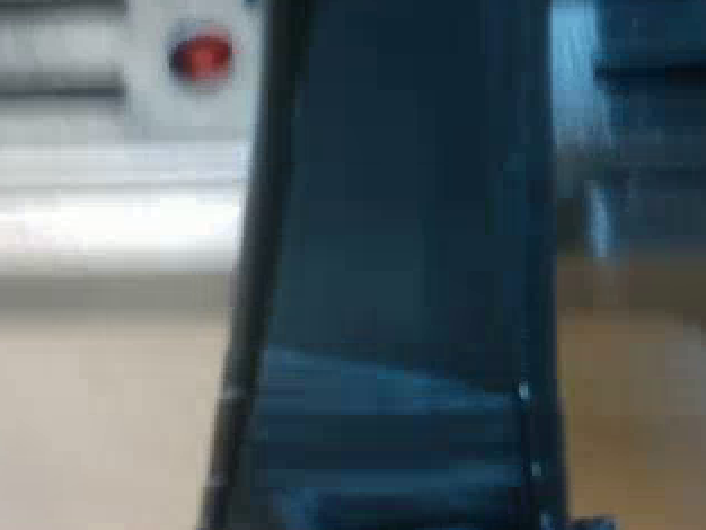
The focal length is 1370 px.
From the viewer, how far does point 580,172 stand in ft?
0.704

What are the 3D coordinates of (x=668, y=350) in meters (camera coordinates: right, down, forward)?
(0.060, 0.016, 0.262)

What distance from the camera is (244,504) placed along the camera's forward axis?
9.4 cm

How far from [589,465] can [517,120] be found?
6.56 inches

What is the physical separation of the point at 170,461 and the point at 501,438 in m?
0.181

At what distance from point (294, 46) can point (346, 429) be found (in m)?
0.031

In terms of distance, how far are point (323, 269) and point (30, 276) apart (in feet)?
0.612

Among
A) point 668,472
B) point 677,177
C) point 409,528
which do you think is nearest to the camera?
point 409,528

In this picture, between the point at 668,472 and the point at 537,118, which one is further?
the point at 668,472

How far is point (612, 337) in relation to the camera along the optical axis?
0.865 ft

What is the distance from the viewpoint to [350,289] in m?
0.101

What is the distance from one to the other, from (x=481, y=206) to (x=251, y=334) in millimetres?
19

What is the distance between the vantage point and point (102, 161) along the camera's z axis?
22.2 cm

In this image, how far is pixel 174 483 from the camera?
267mm

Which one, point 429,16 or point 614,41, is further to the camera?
point 614,41

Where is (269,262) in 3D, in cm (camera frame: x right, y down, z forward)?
(-0.6, 0.0, 10.3)

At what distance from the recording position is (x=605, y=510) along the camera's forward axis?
0.257 m

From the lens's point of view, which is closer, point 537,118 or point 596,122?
point 537,118

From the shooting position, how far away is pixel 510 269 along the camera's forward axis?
101mm

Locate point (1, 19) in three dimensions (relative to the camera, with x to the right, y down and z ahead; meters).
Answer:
(-0.057, -0.040, 0.227)

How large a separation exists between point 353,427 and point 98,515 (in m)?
0.183

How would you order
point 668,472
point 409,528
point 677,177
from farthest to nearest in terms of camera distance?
point 668,472 → point 677,177 → point 409,528

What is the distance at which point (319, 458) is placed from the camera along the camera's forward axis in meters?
0.095
